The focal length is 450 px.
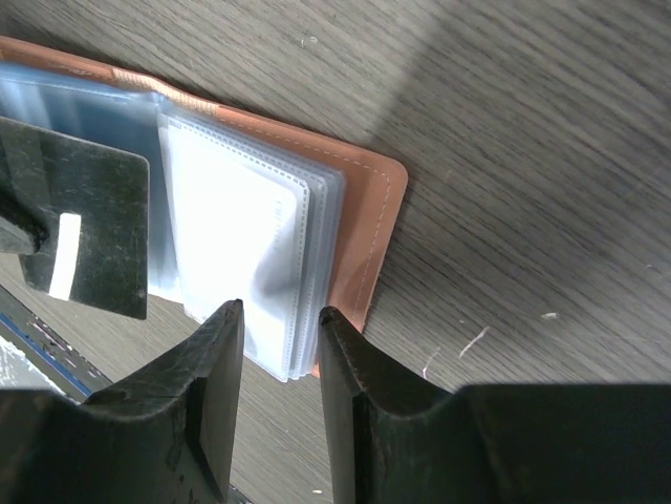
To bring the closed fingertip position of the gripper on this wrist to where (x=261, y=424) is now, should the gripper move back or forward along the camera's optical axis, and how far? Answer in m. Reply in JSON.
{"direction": "forward", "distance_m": 0.098}

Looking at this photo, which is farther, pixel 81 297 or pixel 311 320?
pixel 81 297

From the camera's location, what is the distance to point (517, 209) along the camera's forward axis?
0.112 m

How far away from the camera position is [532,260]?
118 millimetres

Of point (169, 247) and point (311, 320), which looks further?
point (169, 247)

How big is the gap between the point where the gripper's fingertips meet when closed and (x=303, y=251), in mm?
29

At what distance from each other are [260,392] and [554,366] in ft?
0.459

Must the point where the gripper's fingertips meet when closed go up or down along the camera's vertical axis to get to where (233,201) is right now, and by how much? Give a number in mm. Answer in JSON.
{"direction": "up", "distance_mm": 35}

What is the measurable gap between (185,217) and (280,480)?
199 mm

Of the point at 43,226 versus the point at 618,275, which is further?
the point at 43,226

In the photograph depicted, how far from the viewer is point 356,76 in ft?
0.363

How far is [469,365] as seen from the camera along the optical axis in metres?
0.148

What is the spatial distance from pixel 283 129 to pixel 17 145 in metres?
0.086

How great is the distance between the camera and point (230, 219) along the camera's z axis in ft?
0.451

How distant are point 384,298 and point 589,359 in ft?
0.189

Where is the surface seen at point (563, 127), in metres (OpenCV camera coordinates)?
(0.046, -0.025, 0.098)

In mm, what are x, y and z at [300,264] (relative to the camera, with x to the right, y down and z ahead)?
(-11, 4, 132)

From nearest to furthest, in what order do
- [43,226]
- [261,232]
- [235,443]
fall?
1. [261,232]
2. [43,226]
3. [235,443]

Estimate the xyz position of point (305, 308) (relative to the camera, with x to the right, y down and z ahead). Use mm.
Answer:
(-10, 18, 148)

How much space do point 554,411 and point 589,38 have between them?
0.079 m

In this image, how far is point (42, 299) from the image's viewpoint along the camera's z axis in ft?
1.002

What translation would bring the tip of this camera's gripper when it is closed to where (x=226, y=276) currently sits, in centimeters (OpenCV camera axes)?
(-1.9, -1.1, 0.8)

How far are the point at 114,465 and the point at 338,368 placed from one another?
0.182ft

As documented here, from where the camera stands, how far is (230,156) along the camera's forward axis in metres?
0.123

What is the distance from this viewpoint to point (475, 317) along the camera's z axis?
0.136m

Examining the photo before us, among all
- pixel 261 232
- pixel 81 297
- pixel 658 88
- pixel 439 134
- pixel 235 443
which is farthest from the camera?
pixel 235 443

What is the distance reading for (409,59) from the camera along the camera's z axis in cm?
10.3
